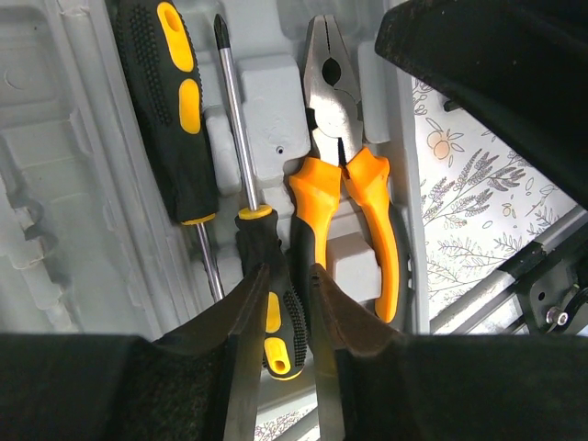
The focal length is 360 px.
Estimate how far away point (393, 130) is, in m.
0.16
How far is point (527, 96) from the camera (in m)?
0.09
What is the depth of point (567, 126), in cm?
8.3
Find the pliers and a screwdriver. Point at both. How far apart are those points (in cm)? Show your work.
Pliers: at (340, 155), depth ≈ 15.9 cm
Screwdriver: at (158, 57), depth ≈ 11.9 cm
Difference across the image ≈ 7.1 cm
Depth difference = 15.9 - 11.9 = 4.0 cm
Straight-line distance = sqrt(difference across the image^2 + depth difference^2) = sqrt(7.1^2 + 4.0^2) = 8.1 cm
